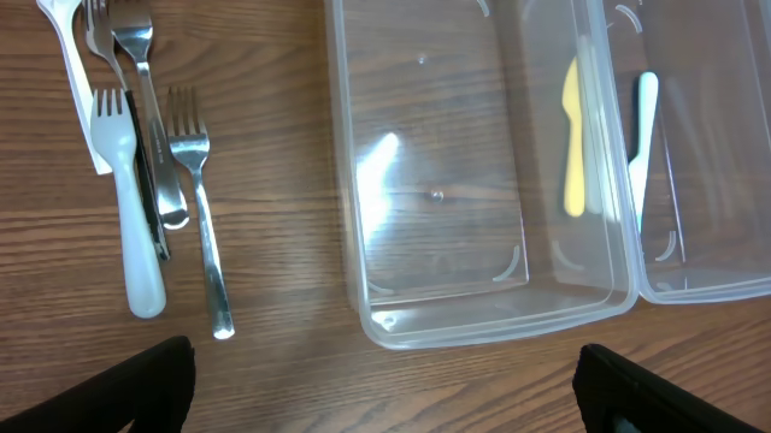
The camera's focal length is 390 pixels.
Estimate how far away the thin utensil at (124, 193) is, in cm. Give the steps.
Real size ≈ 15.8 cm
Edges: (105, 90), (148, 318)
Apparent size = sqrt((148 - 105)^2 + (318 - 90)^2) = 232 px
Depth = focal length * real size / apparent size = 390 * 15.8 / 232 = 26.6 cm
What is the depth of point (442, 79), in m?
0.344
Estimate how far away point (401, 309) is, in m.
0.306
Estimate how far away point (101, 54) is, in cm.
26.8
